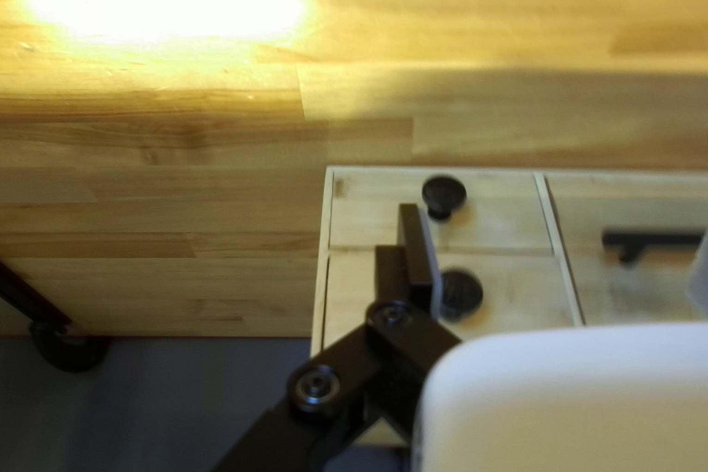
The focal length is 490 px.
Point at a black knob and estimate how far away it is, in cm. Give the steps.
Pixel: (444, 195)
Opposite edges: (426, 180), (456, 210)
Size in the image = √((456 − 426)² + (210 − 180)²) = 42 px
Actual size ≈ 3.0 cm
Distance = focal length × actual size ÷ size in the image = 490 × 3.0 ÷ 42 = 35.0 cm
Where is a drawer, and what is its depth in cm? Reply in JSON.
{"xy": [497, 224], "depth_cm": 32.6}
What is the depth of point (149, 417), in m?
0.625
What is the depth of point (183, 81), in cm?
32.2
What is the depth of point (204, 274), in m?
0.526
